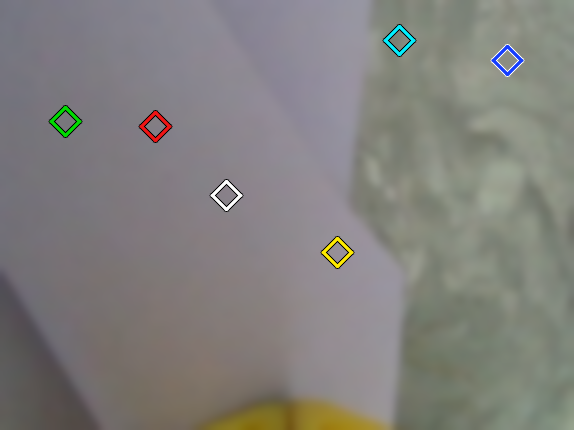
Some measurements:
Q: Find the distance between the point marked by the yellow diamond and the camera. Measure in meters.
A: Looks like 0.092 metres.
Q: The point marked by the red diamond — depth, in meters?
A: Approximately 0.066 metres.
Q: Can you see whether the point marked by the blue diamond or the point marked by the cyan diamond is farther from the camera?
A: I'd go with the point marked by the blue diamond.
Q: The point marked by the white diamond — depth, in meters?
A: That's 0.074 metres.
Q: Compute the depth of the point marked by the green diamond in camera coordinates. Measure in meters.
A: The depth is 0.061 metres.
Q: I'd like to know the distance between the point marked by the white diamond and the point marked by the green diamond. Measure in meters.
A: That's roughly 0.021 metres.
